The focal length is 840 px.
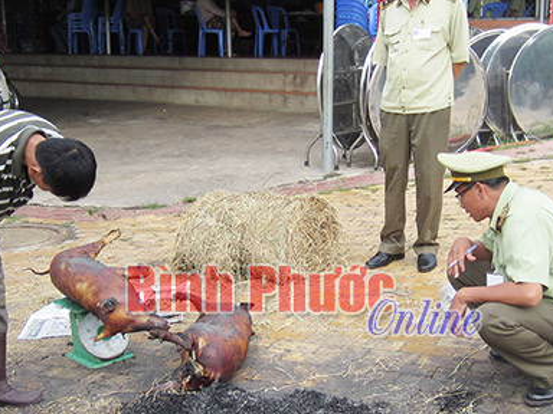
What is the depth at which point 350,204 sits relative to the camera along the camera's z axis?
7.52m

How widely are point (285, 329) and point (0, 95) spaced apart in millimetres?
10215

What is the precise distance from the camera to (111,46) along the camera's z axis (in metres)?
17.3

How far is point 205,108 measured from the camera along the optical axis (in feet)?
47.0

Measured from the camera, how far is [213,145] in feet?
34.9

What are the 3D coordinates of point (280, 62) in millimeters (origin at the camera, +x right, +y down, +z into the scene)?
(54, -2351, 13694)

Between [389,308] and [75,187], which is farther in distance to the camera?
[389,308]

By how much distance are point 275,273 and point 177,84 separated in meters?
10.2

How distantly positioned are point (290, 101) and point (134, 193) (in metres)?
5.79

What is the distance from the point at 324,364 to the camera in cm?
418

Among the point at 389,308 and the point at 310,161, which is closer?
the point at 389,308

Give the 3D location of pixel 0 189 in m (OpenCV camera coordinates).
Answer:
(-1.04, -0.07, 3.12)

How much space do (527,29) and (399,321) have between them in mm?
6480

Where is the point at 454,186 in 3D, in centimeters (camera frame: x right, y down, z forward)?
(76, -9, 360)

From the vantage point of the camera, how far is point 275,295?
5.21 m

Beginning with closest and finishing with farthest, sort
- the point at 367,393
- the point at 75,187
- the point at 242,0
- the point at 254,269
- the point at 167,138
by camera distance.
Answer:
the point at 75,187 → the point at 367,393 → the point at 254,269 → the point at 167,138 → the point at 242,0

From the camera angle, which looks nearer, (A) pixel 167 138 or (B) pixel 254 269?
(B) pixel 254 269

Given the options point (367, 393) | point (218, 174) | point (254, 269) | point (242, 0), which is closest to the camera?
point (367, 393)

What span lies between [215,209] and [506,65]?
558 centimetres

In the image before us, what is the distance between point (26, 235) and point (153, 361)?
10.1 ft

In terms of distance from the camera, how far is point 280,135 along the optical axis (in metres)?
11.3

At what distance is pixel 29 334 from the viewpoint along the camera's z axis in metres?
4.61

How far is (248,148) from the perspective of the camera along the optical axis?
10374 millimetres
